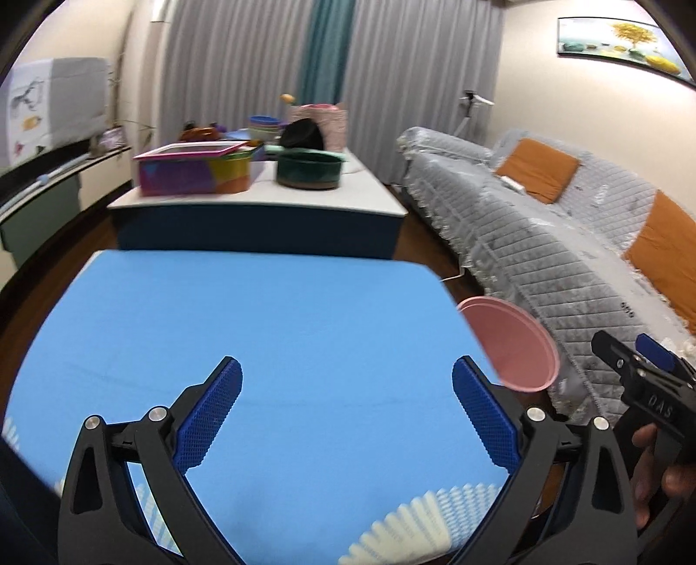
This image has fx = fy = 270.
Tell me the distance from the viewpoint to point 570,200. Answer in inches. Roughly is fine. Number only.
41
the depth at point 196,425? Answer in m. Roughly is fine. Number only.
0.07
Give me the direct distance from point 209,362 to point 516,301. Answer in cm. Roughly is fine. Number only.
88
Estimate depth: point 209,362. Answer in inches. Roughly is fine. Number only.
11
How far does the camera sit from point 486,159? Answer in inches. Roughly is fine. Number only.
67
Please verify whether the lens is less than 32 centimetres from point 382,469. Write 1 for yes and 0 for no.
1
